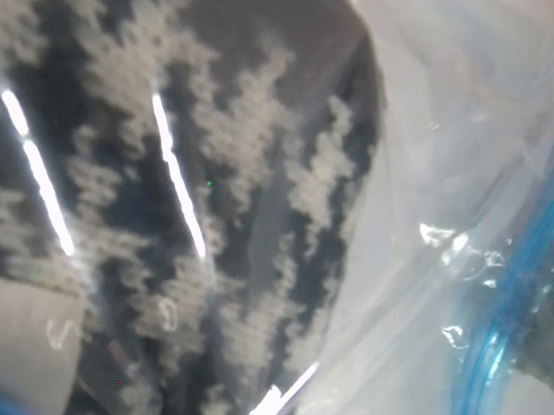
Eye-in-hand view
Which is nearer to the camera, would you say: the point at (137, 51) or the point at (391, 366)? The point at (137, 51)
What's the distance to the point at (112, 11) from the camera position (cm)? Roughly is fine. 6 centimetres
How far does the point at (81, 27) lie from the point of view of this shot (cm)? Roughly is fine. 6 centimetres
